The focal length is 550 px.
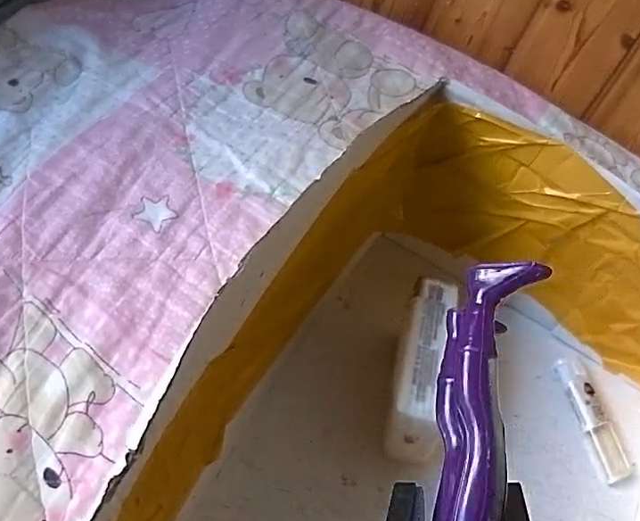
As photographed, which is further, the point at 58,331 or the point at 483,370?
the point at 58,331

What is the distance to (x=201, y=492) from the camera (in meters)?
0.220

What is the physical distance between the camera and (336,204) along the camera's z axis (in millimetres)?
212

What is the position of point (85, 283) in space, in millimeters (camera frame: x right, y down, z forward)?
(-133, 8, 283)

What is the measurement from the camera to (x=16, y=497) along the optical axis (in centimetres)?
20.9

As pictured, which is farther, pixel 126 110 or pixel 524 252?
pixel 126 110

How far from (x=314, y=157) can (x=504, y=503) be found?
0.291m

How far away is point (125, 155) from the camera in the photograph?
1.124 feet

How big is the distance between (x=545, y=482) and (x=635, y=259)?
0.128 metres

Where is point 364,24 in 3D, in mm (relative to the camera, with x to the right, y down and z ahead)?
(30, -218, 465)

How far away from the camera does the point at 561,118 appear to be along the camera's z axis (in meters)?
0.461

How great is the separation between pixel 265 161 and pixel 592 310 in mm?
221

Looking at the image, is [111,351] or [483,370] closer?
[483,370]

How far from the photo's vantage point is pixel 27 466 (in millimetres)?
219

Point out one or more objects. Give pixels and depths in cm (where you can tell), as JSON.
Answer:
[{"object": "small clear tube", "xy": [594, 423]}, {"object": "pink bear-print quilt", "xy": [42, 195], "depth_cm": 31.2}, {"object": "white rectangular block", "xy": [421, 356], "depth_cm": 22.0}, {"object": "open cardboard box", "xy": [247, 302], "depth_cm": 17.3}]

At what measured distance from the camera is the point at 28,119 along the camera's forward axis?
34.8 centimetres

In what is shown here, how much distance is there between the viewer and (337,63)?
426 mm

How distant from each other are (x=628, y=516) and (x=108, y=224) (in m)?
0.343
